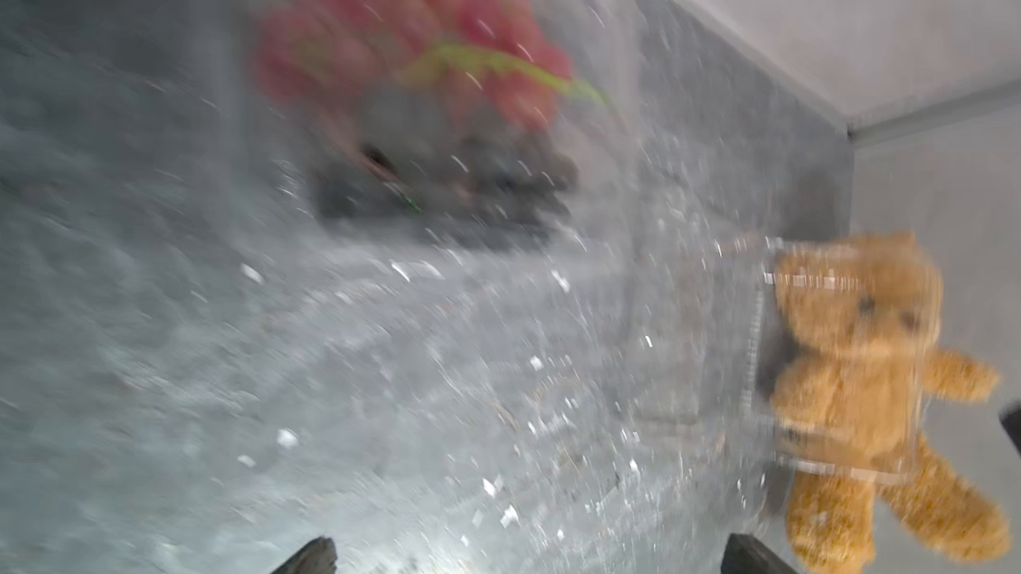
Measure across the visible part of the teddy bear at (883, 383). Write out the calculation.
Actual size ≈ 27.7 cm
Edge pixels: (866, 235), (901, 525)
Apparent size = √((901 - 866)² + (525 - 235)²) = 292 px
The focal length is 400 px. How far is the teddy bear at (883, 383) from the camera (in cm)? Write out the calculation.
Distance = focal length × actual size / apparent size = 400 × 27.7 / 292 = 37.9 cm
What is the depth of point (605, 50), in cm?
27.0
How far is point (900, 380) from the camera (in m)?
0.382
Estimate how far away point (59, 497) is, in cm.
14.2
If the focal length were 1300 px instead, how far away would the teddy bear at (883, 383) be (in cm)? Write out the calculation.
Distance = focal length × actual size / apparent size = 1300 × 27.7 / 292 = 123.3 cm
